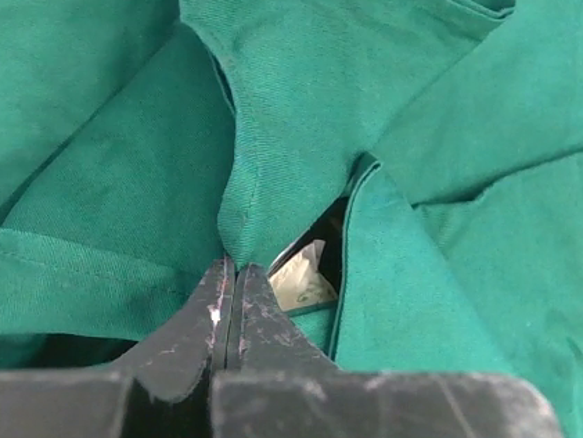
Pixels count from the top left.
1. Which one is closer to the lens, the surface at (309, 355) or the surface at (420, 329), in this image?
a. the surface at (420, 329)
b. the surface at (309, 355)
b. the surface at (309, 355)
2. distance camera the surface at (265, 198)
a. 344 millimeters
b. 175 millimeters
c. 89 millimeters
b. 175 millimeters
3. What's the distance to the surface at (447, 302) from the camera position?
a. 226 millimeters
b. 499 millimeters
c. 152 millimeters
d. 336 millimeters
a. 226 millimeters
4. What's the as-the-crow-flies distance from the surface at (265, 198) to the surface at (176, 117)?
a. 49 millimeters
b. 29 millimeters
a. 49 millimeters
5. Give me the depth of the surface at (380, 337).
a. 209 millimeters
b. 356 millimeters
a. 209 millimeters
